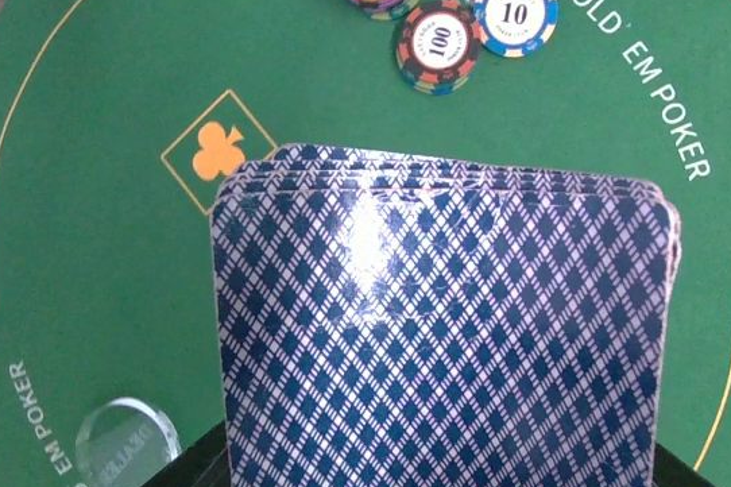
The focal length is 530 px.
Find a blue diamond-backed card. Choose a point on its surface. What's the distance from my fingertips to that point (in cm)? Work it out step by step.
Where the fingertips would meet: at (422, 421), depth ≈ 9.5 cm
Blue diamond-backed card: at (443, 348), depth ≈ 6.6 cm
Ahead = object depth − fingertip depth = 6.6 − 9.5 = -2.9 cm
Right of the fingertips ≈ 0.2 cm
Down from the fingertips ≈ -2.0 cm
Straight-line distance = √(ahead² + right² + down²) = √((-2.9)² + 0.2² + (-2.0)²) = 3.5 cm
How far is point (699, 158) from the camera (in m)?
0.25
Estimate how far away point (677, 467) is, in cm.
6.5
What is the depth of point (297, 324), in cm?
6.6
